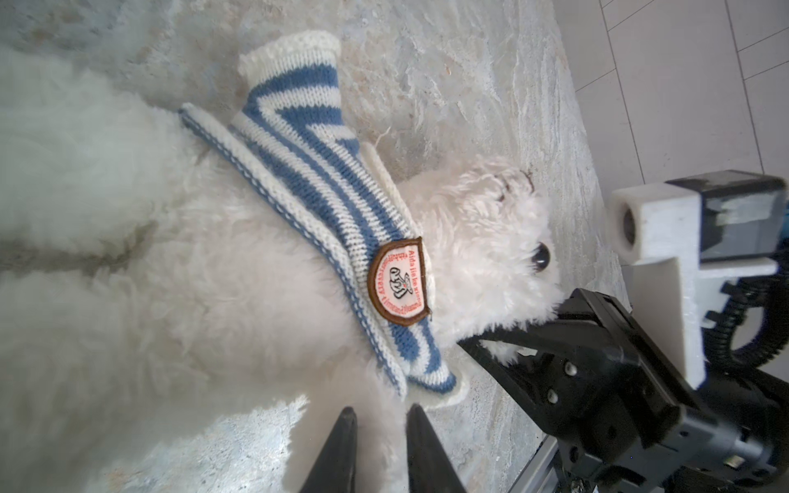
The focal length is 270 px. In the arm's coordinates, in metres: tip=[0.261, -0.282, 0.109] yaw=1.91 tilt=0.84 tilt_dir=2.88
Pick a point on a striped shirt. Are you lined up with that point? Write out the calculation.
Striped shirt: pixel (325, 192)
Spot straight below the gripper: (293, 374)
Error right in the picture ≈ -0.016 m, after correcting for the viewing angle (in raw pixels, the point is right of the landing spot)
Error up in the picture ≈ 0.081 m
Picture right, in the arm's axes = (cos(yaw), sin(yaw)) = (cos(1.91), sin(1.91)) = (-0.333, 0.943)
Picture up, in the arm's axes = (-sin(yaw), cos(yaw)) = (-0.943, -0.333)
Move = error right * picture right + error up * picture up = -0.016 * (-0.333, 0.943) + 0.081 * (-0.943, -0.333) = (-0.071, -0.042) m
Target = tip + move = (0.261, -0.282) + (-0.071, -0.042) = (0.190, -0.324) m
Distance to move = sqrt((-0.071)^2 + (-0.042)^2) = 0.082 m
Lined up (within 0.02 m)? 0.082 >= 0.02, so no
